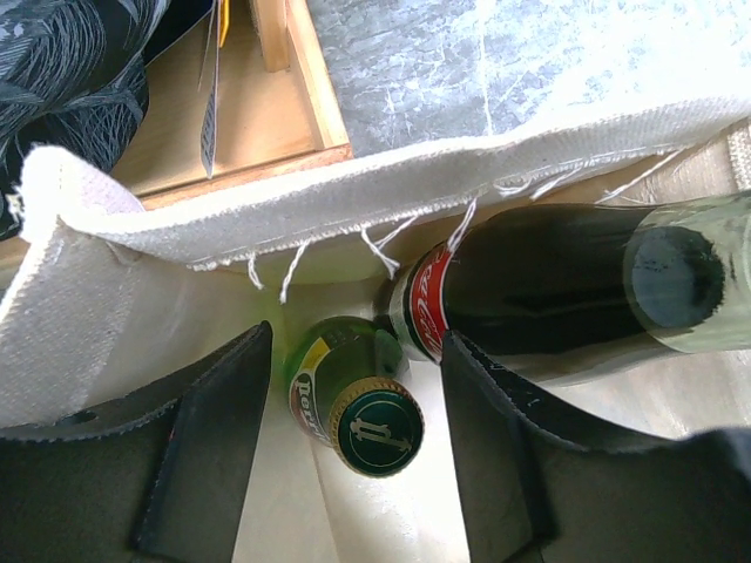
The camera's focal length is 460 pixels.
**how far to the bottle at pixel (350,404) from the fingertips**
approx 2.3 centimeters

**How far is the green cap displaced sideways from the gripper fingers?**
0.7 centimeters to the right.

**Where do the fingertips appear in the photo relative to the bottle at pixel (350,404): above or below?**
Above.

